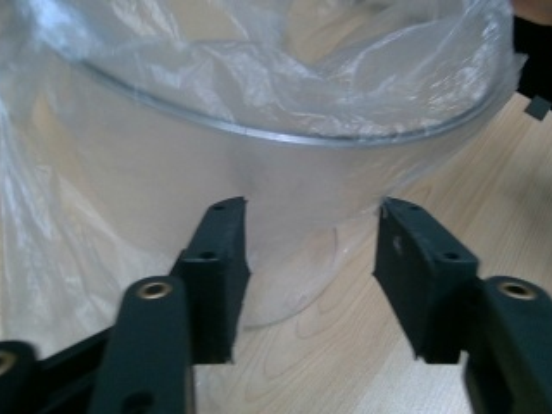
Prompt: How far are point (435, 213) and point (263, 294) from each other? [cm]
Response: I get 16.0 centimeters.

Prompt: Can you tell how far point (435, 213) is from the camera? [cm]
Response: I'd say 29.8 centimeters.

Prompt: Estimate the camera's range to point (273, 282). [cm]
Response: 23.1 centimeters, roughly.

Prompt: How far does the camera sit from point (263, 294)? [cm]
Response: About 22.6 centimeters from the camera.

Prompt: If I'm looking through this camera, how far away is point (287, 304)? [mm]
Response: I'd estimate 227 millimeters.

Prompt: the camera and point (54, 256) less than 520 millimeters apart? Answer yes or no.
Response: yes

